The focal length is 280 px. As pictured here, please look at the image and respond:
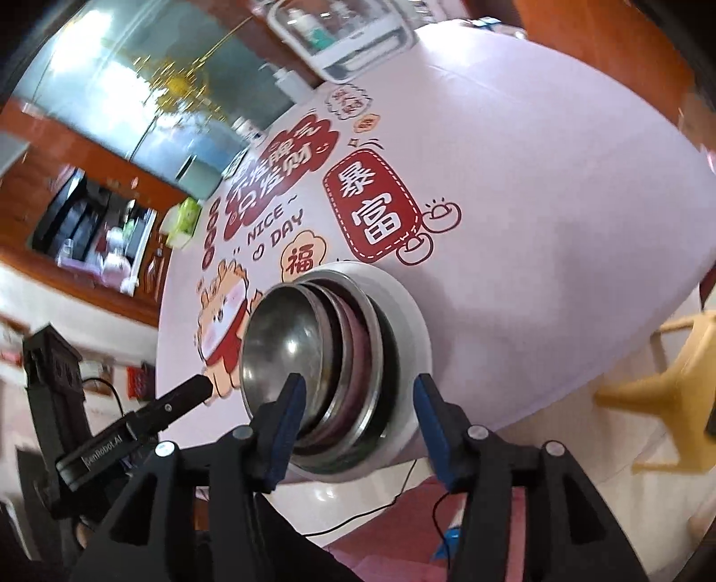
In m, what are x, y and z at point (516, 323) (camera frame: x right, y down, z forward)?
(0.127, 0.012, 0.195)

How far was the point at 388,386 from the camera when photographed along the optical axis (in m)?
0.175

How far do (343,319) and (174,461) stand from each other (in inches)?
4.87

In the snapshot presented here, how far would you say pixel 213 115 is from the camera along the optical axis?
1.968ft

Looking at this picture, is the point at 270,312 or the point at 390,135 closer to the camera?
the point at 270,312

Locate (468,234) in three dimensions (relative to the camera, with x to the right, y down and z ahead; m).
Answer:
(0.104, -0.071, 0.240)

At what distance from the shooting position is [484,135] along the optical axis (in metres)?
0.259

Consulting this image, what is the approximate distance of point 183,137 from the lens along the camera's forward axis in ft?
2.033

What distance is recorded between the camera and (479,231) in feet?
0.769

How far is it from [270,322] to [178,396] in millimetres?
91

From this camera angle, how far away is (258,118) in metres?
0.665

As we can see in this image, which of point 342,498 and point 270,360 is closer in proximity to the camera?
point 270,360

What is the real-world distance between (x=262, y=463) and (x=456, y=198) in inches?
11.08

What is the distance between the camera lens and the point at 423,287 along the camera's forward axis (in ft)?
0.821

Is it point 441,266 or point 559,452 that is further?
point 441,266

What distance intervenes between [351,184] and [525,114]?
0.860ft

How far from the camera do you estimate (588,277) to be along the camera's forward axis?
6.57 inches

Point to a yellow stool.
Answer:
[671, 390]

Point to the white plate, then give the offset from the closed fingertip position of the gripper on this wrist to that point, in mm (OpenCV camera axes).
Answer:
[411,322], offset (43, -25, 100)
